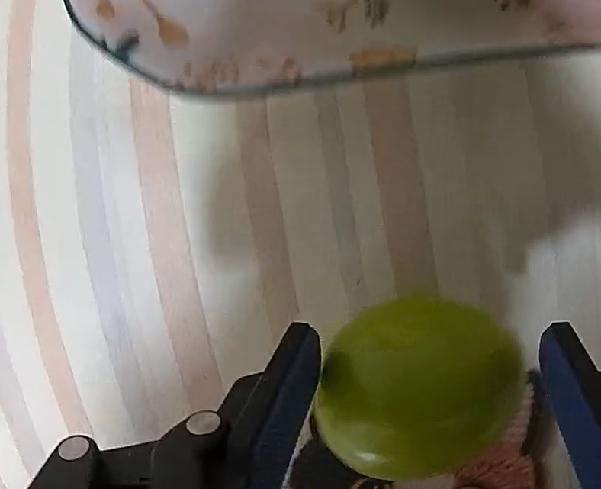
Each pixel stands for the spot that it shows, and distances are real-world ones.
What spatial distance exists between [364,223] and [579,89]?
93 mm

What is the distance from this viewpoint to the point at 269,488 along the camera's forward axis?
75 mm

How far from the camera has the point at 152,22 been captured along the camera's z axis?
0.135 meters

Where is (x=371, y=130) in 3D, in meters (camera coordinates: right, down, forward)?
(0.023, -0.038, 0.150)

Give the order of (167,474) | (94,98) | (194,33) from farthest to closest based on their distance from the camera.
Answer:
1. (94,98)
2. (194,33)
3. (167,474)

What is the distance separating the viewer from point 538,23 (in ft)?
0.407

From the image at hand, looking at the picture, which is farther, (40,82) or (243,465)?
(40,82)

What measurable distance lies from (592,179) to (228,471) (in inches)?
5.97

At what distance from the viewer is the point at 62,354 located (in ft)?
0.560

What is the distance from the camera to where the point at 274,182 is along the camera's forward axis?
15.5 cm

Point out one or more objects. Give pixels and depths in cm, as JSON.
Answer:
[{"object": "floral plate", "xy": [425, 27], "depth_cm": 13.2}]

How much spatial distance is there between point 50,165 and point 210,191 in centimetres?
6.9

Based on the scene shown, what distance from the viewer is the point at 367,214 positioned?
0.503ft

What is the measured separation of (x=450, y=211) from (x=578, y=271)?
0.055m

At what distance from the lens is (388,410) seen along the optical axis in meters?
0.097

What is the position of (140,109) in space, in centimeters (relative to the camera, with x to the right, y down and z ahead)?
(-5.9, -4.6, 15.7)

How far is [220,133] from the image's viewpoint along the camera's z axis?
155 millimetres

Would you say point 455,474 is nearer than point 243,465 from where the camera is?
No
